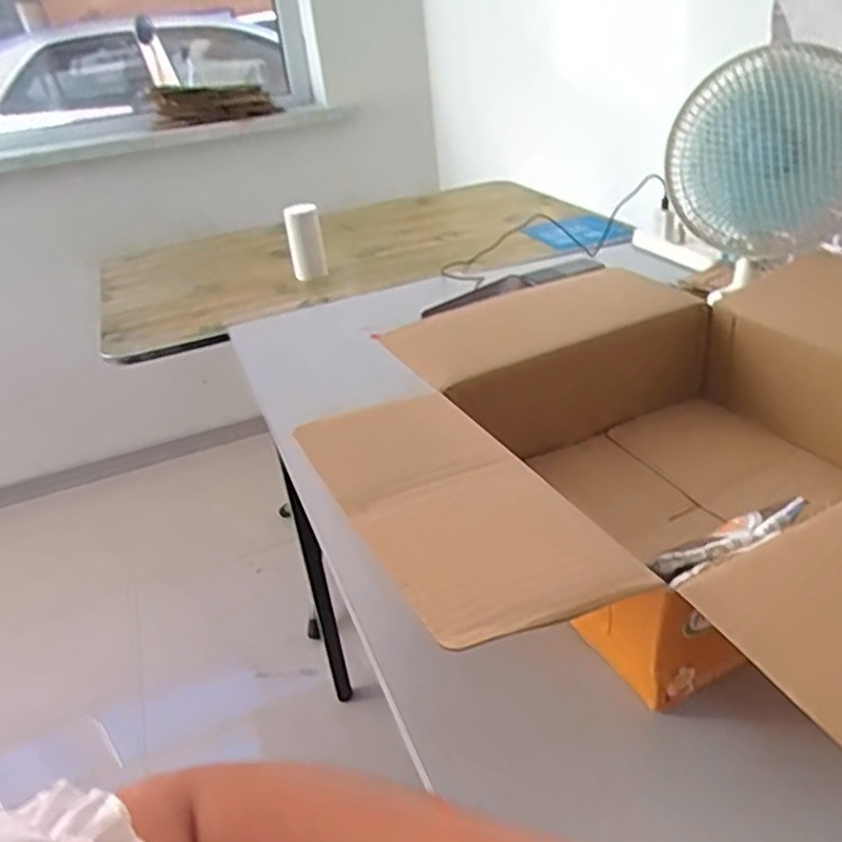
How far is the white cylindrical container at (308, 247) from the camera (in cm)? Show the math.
Opposite edges: (299, 203), (313, 280)
Real size ≈ 14.6 cm
Size in pixels = √((313 - 299)² + (280 - 203)²) = 78 px
Focal length ≈ 710 px
Depth = focal length × real size / size in pixels = 710 × 14.6 / 78 = 132.9 cm
